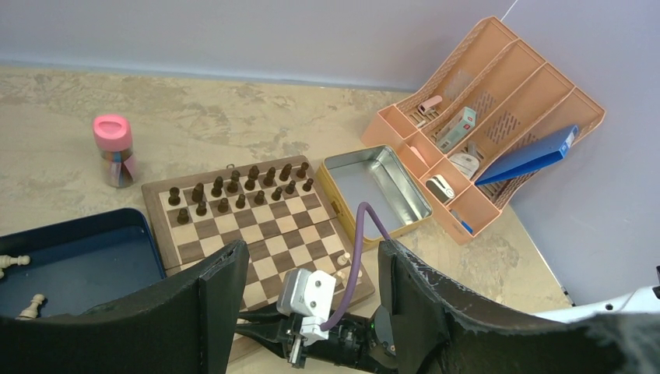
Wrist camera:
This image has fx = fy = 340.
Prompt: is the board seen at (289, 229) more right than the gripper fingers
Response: No.

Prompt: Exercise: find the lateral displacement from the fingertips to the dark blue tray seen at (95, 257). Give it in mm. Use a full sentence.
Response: The lateral offset of the dark blue tray seen at (95, 257) from the gripper fingertips is 315 mm left.

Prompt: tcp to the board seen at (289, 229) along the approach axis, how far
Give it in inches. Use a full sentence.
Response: Measured along the approach axis, the fingertips are short of the board seen at (289, 229) by 9.6 in.

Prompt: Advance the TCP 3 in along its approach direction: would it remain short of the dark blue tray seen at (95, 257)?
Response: Yes.

